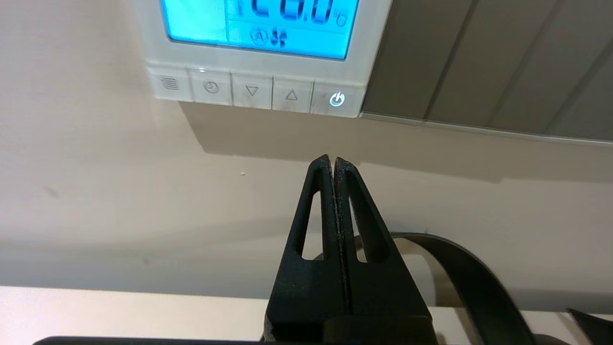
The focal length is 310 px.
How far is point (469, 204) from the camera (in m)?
0.204
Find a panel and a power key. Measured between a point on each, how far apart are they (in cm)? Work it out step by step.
Panel: at (373, 47), depth ≈ 11.2 cm
Power key: at (337, 98), depth ≈ 12.6 cm
Gap in the image plane ≈ 1.9 cm
Depth gap = 12.6 - 11.2 = 1.4 cm
Straight-line distance = sqrt(gap in the image plane^2 + depth gap^2) = sqrt(1.9^2 + 1.4^2) = 2.4 cm
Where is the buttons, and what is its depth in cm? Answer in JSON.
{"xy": [252, 90], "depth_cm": 12.3}
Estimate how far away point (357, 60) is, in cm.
11.5
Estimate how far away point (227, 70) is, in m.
0.117
